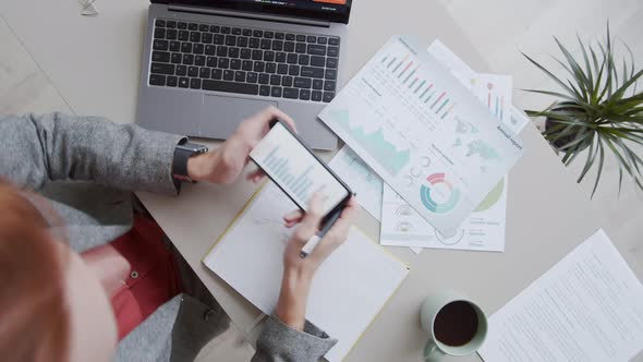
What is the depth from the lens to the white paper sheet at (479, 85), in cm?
82.0
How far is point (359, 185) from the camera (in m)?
0.780
